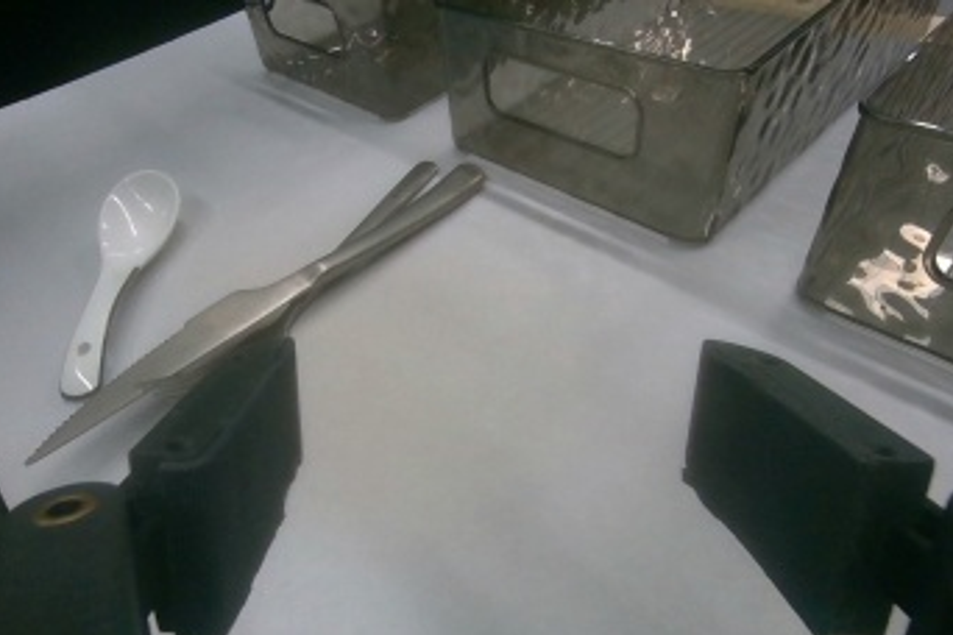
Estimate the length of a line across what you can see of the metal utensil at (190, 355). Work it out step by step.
Physical size ~ 22.8 cm
Edges: (29, 464), (471, 168)
Apparent size = sqrt((471 - 29)**2 + (464 - 168)**2) = 532 px
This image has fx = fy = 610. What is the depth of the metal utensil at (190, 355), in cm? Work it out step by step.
Depth = focal length * physical size / apparent size = 610 * 22.8 / 532 = 26.1 cm
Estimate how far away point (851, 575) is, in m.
0.07
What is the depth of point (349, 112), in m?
0.38
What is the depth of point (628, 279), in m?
0.25
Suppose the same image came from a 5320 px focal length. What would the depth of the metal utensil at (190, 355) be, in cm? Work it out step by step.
Depth = focal length * physical size / apparent size = 5320 * 22.8 / 532 = 228.0 cm
